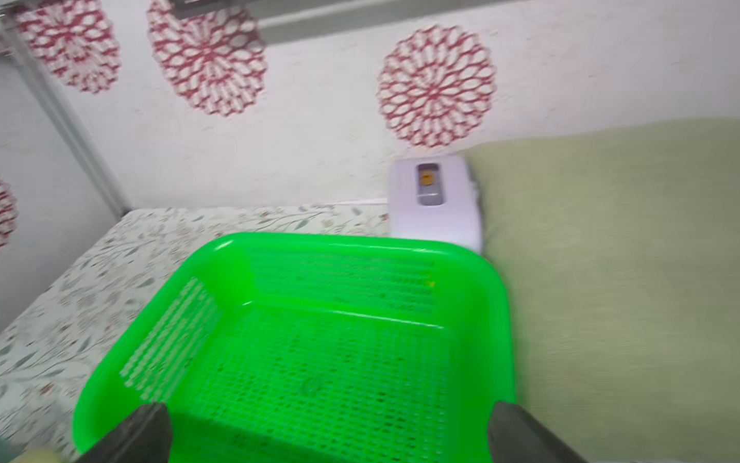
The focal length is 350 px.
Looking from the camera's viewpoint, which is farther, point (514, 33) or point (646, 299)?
point (514, 33)

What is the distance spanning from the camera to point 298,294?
1.552 feet

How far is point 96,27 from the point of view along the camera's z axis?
0.55 meters

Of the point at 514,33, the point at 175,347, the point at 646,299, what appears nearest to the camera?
the point at 646,299

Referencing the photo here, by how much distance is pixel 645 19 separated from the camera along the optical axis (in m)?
0.47

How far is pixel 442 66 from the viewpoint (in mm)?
530

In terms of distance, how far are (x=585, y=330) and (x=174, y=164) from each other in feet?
2.45

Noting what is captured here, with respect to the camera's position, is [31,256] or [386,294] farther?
[31,256]

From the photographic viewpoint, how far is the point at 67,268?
675 millimetres

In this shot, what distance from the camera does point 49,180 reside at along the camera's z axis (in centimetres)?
64.7

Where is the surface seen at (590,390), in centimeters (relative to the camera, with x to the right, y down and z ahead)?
(15.3, 10.4, 26.4)

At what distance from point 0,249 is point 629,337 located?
3.016 feet

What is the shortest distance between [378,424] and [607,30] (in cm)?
52.9

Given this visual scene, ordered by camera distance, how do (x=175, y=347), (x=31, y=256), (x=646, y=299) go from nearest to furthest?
1. (x=646, y=299)
2. (x=175, y=347)
3. (x=31, y=256)

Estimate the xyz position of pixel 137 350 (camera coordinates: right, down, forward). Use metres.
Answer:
(-0.253, 0.121, 0.347)

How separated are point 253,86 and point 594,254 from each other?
0.54 meters

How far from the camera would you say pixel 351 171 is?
2.141 ft

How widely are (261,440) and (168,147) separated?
0.58 metres

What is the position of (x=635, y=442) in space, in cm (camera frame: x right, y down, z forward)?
(17.4, 13.1, 25.5)

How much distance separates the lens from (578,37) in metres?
0.49

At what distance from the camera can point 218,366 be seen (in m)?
0.42

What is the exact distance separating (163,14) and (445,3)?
0.45 m

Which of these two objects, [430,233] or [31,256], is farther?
[31,256]
